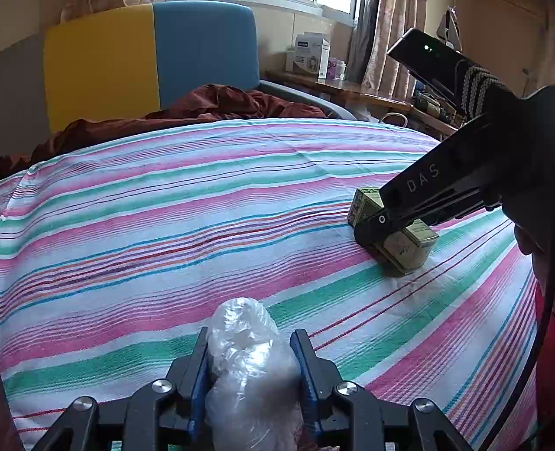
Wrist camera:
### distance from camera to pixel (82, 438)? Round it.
Approximately 4 cm.

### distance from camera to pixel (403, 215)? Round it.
Approximately 12 cm.

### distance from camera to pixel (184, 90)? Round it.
Approximately 77 cm.

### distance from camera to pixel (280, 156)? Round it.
Approximately 31 cm.

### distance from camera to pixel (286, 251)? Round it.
Approximately 17 cm.

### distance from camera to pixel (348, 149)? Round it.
Approximately 37 cm.

